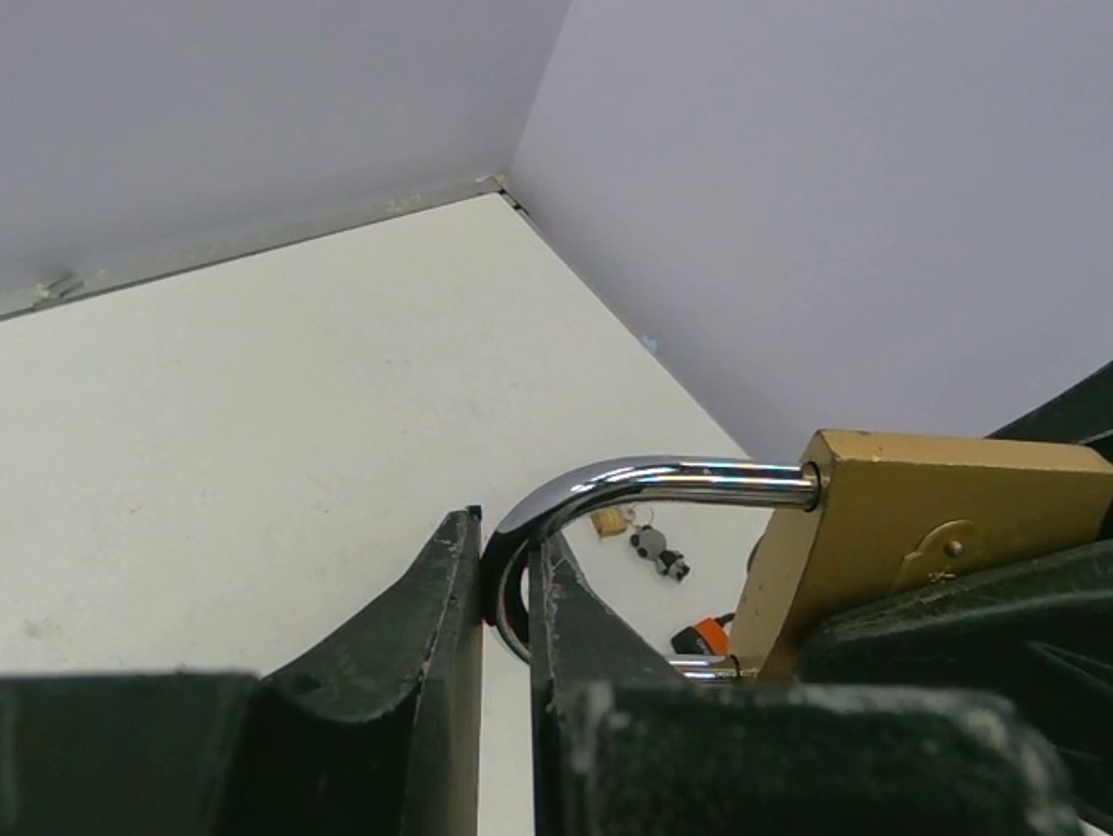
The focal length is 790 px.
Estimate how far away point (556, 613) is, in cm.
9.6
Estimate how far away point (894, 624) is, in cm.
12.5
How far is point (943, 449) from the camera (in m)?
0.13
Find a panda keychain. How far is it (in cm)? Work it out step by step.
Position in the image: (647, 540)
Opposite edges: (635, 528), (684, 577)
Apparent size = sqrt((684 - 635)^2 + (577 - 528)^2) = 69 px
Actual size ≈ 6.1 cm
Depth = focal length * actual size / apparent size = 790 * 6.1 / 69 = 69.8 cm
